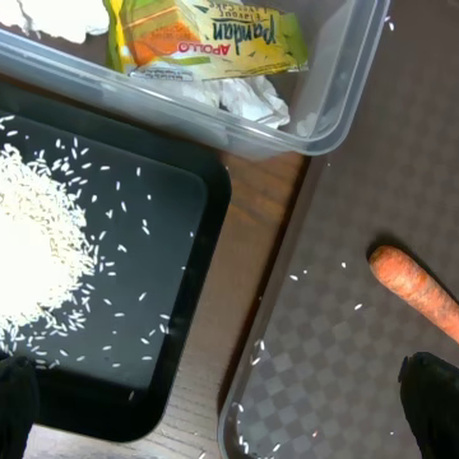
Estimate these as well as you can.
**is the yellow-green wrapper within 0.1 metres of the gripper fingertips, measured straight-line? True or false?**
false

**What is the camera-frame offset (left/right, up/down, forward/back) of the yellow-green wrapper at pixel column 207, row 31 relative to the black tray at pixel column 186, row 191?**
0.015 metres to the right, then 0.092 metres up, then 0.047 metres back

